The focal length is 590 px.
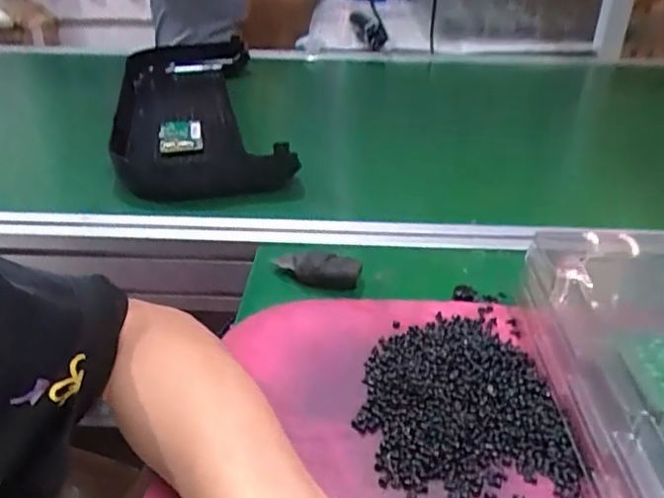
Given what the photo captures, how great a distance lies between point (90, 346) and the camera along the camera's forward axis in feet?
1.00

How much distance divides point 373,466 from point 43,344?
0.589ft

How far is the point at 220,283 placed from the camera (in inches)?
21.44

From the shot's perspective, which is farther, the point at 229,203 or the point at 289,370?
the point at 229,203

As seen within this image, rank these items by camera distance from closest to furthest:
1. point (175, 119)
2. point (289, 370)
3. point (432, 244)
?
point (289, 370) < point (432, 244) < point (175, 119)

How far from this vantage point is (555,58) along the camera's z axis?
1046 millimetres

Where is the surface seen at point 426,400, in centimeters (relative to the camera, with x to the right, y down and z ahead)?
(5.3, 8.6, 33.3)

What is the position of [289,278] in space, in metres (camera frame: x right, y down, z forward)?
(-0.034, 0.023, 0.468)

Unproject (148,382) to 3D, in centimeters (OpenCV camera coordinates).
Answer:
(-9.2, 6.7, 29.3)

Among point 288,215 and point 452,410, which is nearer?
point 452,410

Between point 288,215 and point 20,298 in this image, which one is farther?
point 288,215

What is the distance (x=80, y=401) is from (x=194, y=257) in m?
0.24

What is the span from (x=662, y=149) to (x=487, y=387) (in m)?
0.80

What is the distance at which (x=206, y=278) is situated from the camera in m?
0.55

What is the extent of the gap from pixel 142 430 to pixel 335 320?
16.0 centimetres

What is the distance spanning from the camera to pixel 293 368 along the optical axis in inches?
14.73

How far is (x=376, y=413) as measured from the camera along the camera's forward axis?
33.5 cm

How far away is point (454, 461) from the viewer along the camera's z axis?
0.31m

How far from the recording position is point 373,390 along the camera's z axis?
0.35 meters

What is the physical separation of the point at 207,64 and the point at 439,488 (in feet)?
2.80

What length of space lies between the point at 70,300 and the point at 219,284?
237mm

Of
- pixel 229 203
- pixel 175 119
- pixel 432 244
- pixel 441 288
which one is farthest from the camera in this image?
pixel 175 119

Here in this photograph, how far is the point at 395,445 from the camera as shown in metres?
0.31
